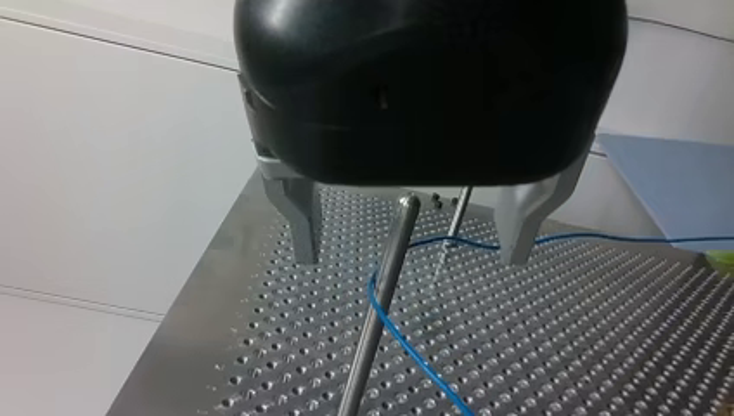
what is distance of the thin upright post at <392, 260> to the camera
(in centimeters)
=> 26.5 cm
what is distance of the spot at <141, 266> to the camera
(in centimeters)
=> 130.9 cm
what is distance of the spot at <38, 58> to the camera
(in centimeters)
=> 109.9 cm
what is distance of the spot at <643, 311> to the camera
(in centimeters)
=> 57.8 cm
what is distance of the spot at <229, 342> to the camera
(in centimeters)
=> 36.9 cm
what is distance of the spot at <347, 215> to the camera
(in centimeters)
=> 62.1 cm
